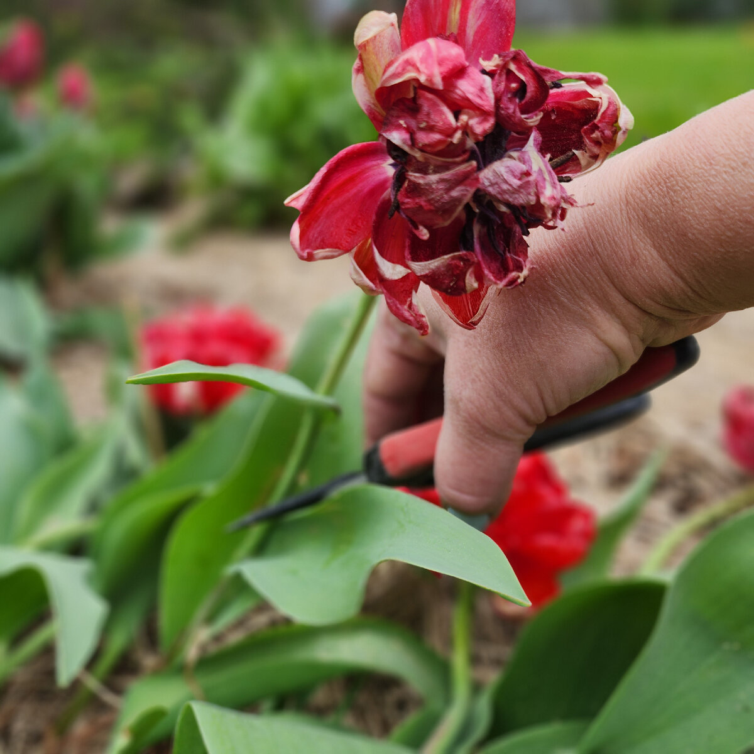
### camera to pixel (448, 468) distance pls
Its depth is about 37.0 cm.

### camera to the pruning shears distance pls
That's 41.4 cm.

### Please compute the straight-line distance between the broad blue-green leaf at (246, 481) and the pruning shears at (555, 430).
Approximately 13.7 cm.

